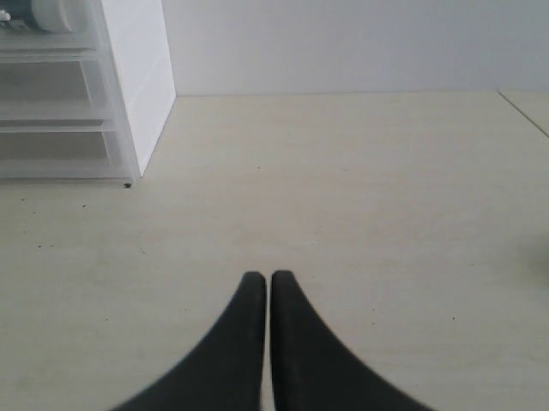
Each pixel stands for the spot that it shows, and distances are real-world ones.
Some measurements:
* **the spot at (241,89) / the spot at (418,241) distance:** 385 mm
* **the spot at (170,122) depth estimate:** 602 mm
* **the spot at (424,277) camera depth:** 357 mm
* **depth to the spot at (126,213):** 433 mm
